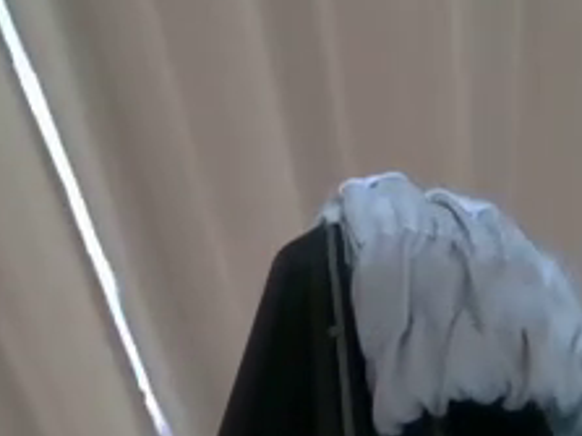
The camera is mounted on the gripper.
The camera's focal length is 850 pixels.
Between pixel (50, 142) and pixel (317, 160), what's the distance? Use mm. approx. 248 millimetres
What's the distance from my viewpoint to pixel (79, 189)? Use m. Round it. approx. 0.77 metres
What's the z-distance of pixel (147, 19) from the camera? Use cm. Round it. approx. 71 centimetres
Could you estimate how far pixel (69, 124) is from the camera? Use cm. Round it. approx. 73 centimetres
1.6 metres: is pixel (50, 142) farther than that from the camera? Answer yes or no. no
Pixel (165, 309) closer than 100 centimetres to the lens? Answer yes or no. yes
